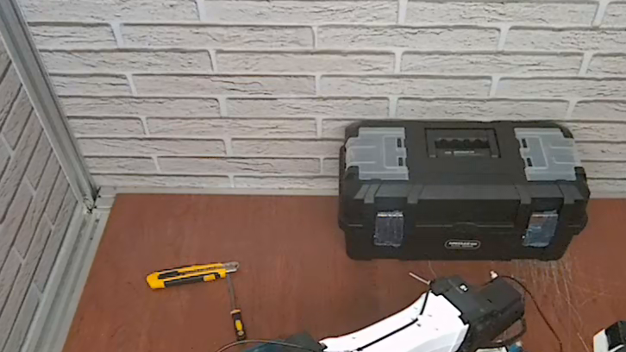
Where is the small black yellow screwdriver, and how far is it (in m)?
(240, 326), 1.022 m
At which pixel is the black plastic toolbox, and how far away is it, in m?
(453, 189), 0.995 m
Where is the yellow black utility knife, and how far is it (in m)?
(196, 272), 1.111 m
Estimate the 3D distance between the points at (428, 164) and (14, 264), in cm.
69.5
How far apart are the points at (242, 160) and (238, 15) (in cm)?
30.5
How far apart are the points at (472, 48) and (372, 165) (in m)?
0.252
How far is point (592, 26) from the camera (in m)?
0.995
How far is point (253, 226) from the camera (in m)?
1.181
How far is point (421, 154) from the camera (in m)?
1.050
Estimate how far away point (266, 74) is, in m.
1.065
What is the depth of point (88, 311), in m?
1.064
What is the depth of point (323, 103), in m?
1.111
